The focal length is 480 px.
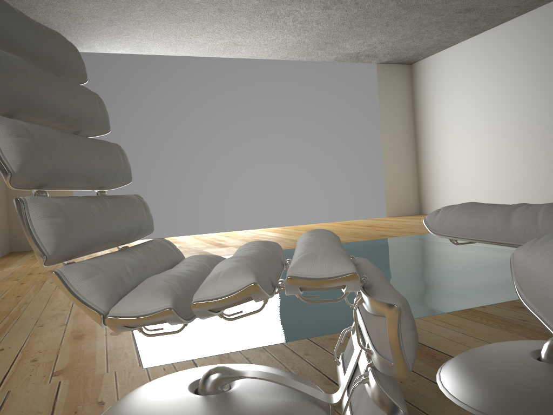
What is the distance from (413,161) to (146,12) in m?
4.78

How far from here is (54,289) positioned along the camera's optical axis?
290 centimetres

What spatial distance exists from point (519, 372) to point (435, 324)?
1.99ft

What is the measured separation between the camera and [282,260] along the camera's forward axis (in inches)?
49.2

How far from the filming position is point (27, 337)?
185 centimetres

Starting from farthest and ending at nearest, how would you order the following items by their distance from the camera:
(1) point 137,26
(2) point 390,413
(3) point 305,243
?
1. (1) point 137,26
2. (3) point 305,243
3. (2) point 390,413

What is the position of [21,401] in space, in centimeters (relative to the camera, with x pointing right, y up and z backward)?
(-66, -54, -124)

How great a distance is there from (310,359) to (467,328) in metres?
0.58

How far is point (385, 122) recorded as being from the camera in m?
7.64

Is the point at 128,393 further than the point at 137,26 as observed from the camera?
No

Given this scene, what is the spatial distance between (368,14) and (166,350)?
482 centimetres

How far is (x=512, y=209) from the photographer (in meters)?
1.06

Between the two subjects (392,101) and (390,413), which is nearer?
(390,413)

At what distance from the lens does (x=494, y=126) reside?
6.29 metres

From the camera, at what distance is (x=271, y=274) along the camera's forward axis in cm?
98

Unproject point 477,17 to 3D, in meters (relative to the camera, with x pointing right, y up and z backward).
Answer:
(2.42, 2.11, -5.77)

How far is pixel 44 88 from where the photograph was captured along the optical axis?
1.02 meters

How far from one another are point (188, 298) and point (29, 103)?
1.71 ft

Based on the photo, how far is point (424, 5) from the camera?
5273 mm

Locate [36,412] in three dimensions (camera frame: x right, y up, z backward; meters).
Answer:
(-0.59, -0.54, -1.17)

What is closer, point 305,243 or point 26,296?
point 305,243

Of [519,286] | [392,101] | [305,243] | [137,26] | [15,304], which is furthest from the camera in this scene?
[392,101]

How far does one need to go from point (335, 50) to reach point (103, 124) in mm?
5866
